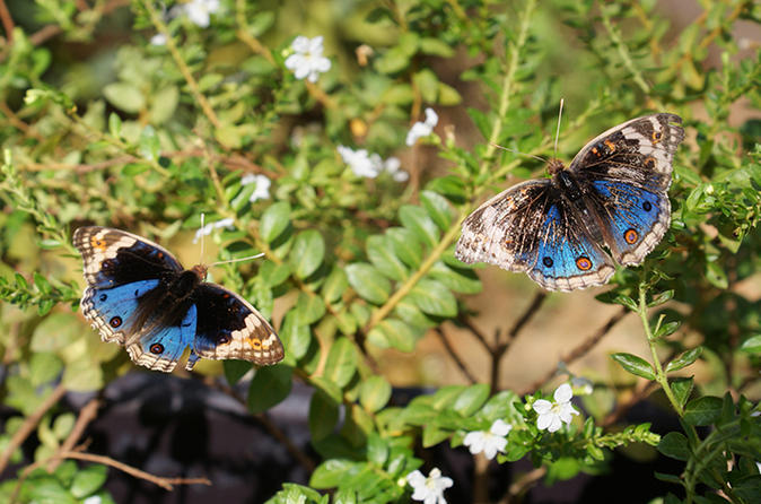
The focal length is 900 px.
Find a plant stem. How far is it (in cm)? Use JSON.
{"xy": [654, 352], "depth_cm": 17.4}
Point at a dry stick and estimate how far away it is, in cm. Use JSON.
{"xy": [132, 470], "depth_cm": 22.2}
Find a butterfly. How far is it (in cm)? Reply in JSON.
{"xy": [582, 210], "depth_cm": 20.3}
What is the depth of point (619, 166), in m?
0.201
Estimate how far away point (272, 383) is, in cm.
20.6
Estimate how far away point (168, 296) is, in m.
0.209
